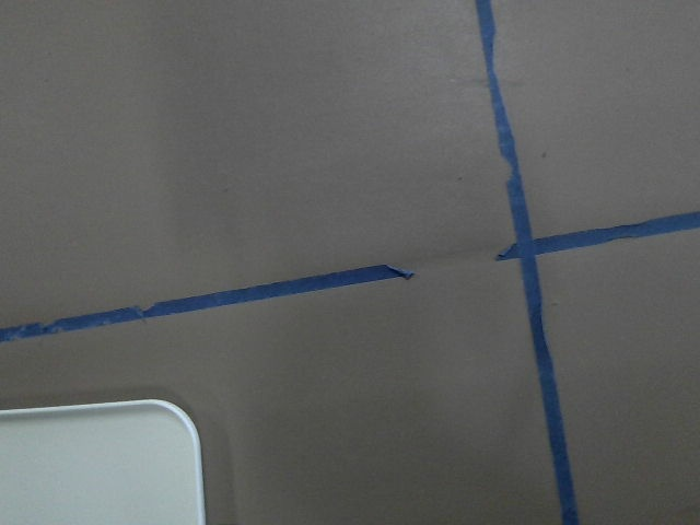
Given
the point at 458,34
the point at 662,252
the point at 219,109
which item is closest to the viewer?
the point at 662,252

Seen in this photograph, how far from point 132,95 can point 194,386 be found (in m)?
0.218

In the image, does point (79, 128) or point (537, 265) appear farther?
point (79, 128)

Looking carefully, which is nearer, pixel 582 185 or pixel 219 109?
pixel 582 185

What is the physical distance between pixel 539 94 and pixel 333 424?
0.844 feet

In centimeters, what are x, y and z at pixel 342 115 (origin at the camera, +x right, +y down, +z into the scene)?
(-0.6, -10.1, 35.0)

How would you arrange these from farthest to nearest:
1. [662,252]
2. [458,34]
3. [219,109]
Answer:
[219,109]
[458,34]
[662,252]

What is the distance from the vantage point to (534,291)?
324 millimetres

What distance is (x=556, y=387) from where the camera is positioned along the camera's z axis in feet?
1.047

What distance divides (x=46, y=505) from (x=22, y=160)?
0.256m

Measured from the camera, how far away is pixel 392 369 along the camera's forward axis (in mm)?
334

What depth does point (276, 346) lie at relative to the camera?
34.6cm

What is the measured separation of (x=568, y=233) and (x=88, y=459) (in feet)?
1.196

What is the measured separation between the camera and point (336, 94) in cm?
35.2

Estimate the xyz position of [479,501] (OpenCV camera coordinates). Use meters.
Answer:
(0.081, 0.153, 0.321)

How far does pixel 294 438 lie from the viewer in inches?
13.41

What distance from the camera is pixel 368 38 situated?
35.1 centimetres

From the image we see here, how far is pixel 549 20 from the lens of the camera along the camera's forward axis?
0.333 m

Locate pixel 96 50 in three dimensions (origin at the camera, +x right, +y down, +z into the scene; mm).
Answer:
(-192, -159, 381)

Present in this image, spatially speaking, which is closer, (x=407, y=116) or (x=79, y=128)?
(x=407, y=116)

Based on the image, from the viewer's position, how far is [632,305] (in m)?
0.316

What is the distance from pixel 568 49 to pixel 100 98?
334mm

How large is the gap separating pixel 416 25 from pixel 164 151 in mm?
199
